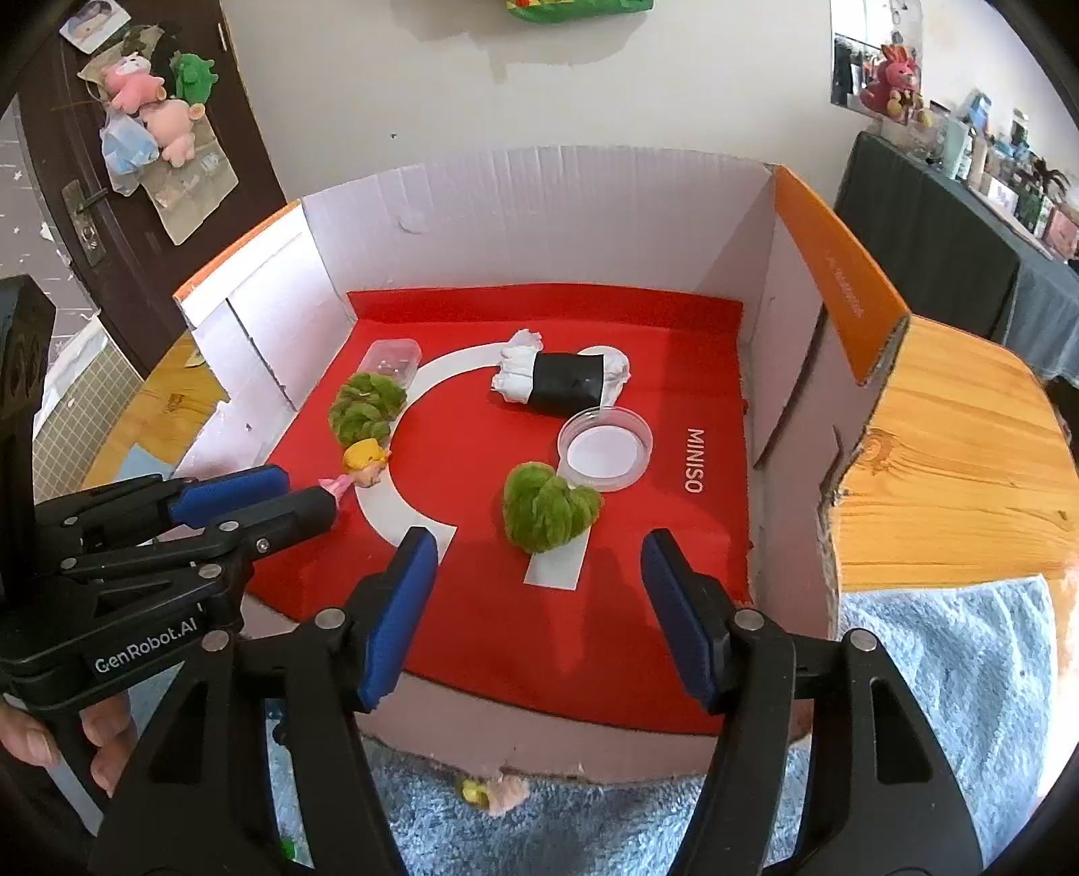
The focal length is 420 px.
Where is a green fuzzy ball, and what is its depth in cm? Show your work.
Location: (545, 512)
Edges: (504, 490), (581, 532)
Size in the image = √((581 - 504)² + (532 - 490)²) = 88 px
Physical size ≈ 3.3 cm
Depth = focal length × physical size / size in the image = 420 × 3.3 / 88 = 15.8 cm
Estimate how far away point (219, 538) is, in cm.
9.5
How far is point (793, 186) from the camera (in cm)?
12.0
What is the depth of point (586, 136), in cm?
88.7
